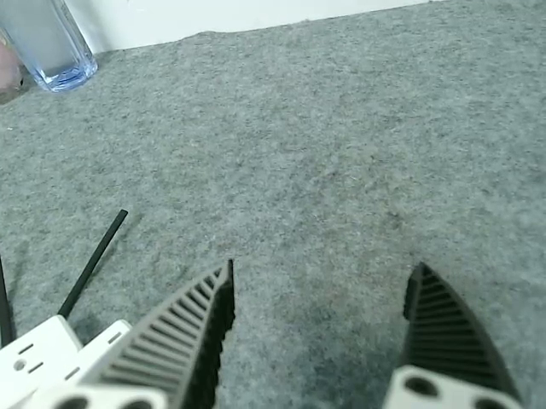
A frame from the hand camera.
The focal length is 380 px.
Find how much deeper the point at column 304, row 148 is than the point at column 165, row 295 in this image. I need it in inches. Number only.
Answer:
2.4
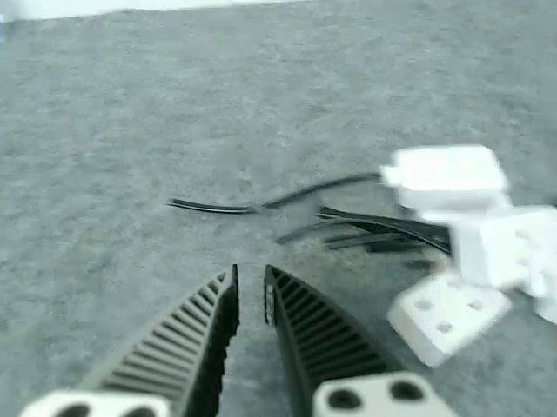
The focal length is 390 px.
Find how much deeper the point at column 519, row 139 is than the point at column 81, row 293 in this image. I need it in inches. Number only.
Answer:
2.5
